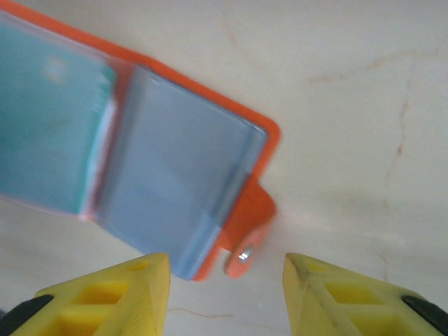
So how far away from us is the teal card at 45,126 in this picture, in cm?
Roughly 13.7 centimetres.
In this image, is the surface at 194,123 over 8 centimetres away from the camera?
Yes
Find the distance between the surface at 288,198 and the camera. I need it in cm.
Around 12.8 centimetres.
